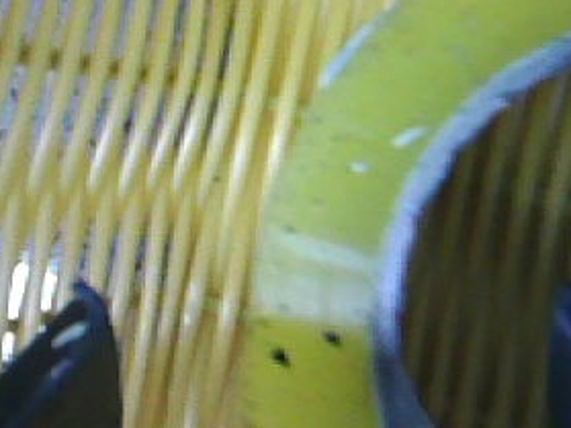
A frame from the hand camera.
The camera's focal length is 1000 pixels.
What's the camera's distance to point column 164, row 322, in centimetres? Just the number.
17.0
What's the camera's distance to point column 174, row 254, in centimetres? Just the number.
17.0
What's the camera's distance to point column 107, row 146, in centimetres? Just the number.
15.6
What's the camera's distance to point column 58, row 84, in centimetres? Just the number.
14.7
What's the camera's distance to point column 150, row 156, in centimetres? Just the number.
16.4
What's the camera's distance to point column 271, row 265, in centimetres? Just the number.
12.5
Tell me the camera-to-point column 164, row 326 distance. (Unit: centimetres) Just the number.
17.0
